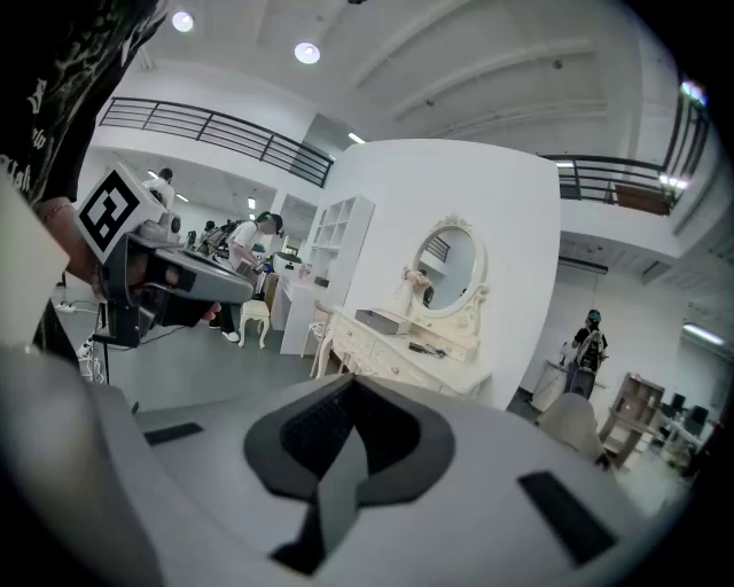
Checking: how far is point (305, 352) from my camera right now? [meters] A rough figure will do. approximately 1.82m
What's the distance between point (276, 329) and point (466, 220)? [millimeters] approximately 2425mm
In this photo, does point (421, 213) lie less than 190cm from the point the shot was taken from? yes
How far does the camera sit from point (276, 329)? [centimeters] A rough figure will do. approximately 225cm
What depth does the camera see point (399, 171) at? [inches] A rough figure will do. approximately 62in
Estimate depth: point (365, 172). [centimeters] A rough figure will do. approximately 219cm
